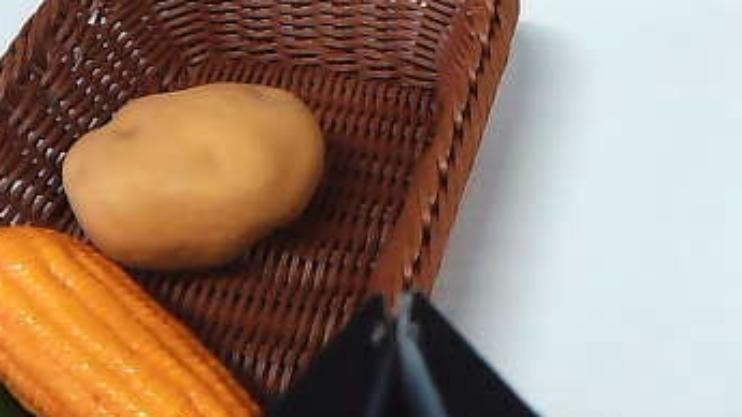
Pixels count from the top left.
Question: Seen through the back of a slide of this image, which side holds the tan potato, right or left?
Answer: Right.

Question: The tan potato would linger in the frame longest under a pan in which direction, left or right?
Answer: Left.

